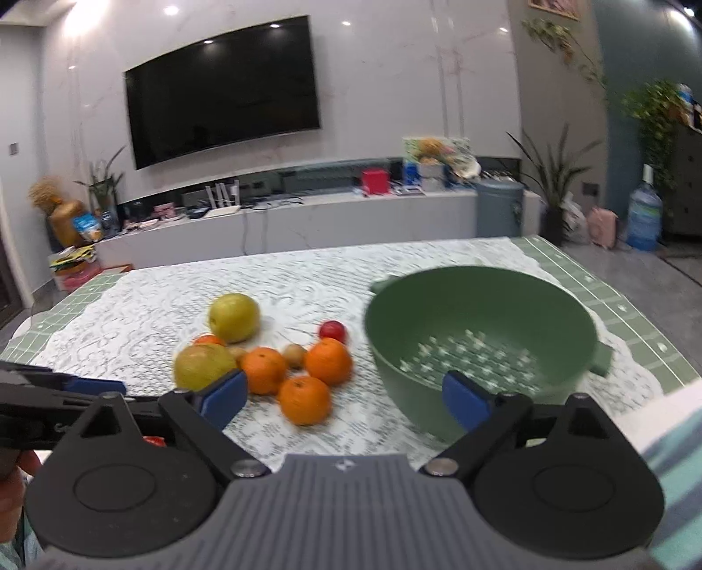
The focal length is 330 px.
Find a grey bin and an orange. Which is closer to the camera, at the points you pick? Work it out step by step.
Grey bin: pixel (500, 198), depth ≈ 134.2 cm
Orange: pixel (303, 397), depth ≈ 25.4 cm
Comparison: 25.4 < 134.2
Answer: orange
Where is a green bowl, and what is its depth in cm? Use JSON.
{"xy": [530, 315], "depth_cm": 29.5}
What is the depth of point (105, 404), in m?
0.069
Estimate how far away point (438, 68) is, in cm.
148.1
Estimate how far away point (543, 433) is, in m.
0.075
